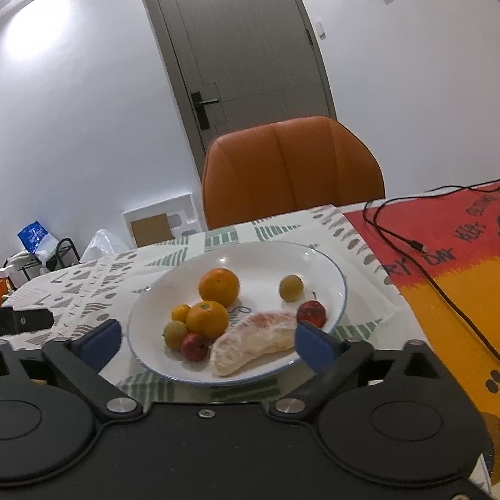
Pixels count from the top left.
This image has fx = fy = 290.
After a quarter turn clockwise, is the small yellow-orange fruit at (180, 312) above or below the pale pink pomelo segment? above
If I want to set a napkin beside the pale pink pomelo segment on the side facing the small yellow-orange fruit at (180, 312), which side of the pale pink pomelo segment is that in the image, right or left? left
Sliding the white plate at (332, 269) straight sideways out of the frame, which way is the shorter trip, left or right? right
